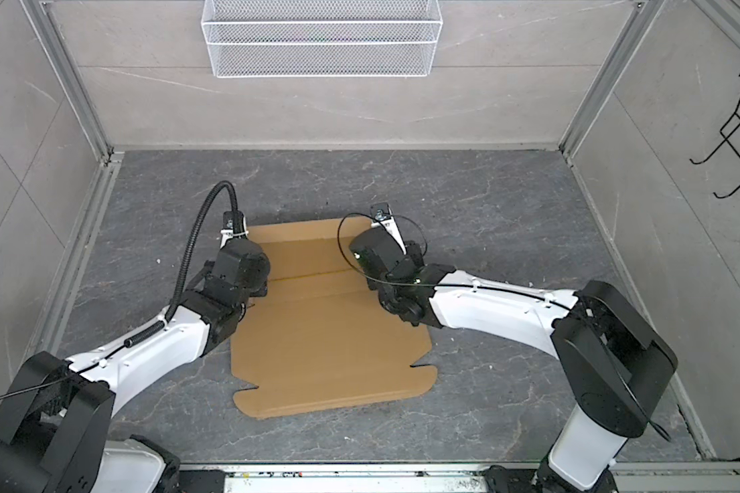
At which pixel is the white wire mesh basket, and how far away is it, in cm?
(275, 31), 91.9 cm
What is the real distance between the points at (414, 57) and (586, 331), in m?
0.669
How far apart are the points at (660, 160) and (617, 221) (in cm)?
18.7
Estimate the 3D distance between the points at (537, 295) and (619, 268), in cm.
68.1
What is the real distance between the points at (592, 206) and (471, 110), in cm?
37.7
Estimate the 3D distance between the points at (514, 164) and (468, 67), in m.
0.288
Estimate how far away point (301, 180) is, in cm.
117.0
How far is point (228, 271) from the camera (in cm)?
68.1
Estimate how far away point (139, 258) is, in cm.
103.5
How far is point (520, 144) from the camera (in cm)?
128.4
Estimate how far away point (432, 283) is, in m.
0.657
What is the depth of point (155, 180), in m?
1.172
